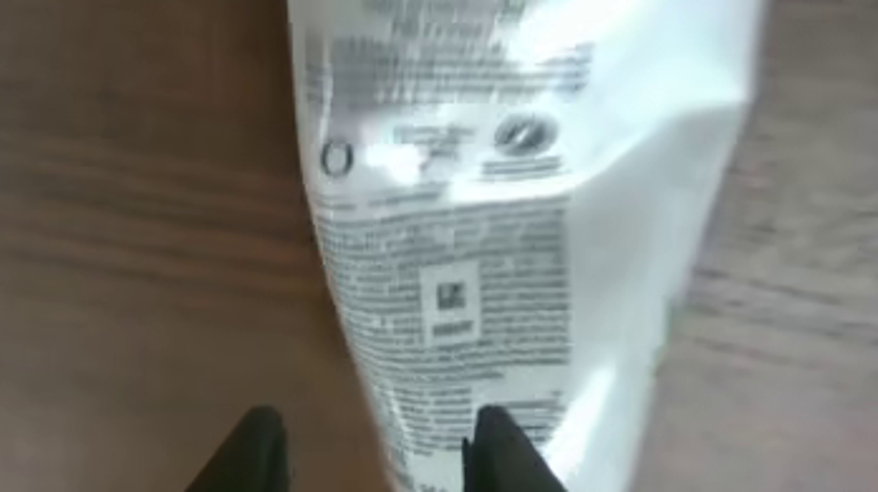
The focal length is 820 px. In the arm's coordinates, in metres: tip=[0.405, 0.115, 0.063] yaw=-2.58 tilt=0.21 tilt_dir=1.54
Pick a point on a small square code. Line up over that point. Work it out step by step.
Small square code: pixel (455, 301)
Spot straight below the gripper: (395, 248)
Offset right in the picture ≈ 0.010 m
Offset up in the picture ≈ -0.009 m
Picture right, in the arm's axes = (cos(yaw), sin(yaw)) = (cos(-2.58), sin(-2.58)) = (-0.846, -0.533)
Picture up, in the arm's axes = (-sin(yaw), cos(yaw)) = (0.533, -0.846)
Move = offset right × picture right + offset up × picture up = 0.010 × (-0.846, -0.533) + (-0.009) × (0.533, -0.846) = (-0.013, 0.002) m
Goal = tip + move = (0.405, 0.115) + (-0.013, 0.002) = (0.392, 0.117) m
Distance to move = √((-0.013)² + 0.002²) = 0.013 m
Lined up already (within 0.02 m)? 0.013 < 0.02, so yes
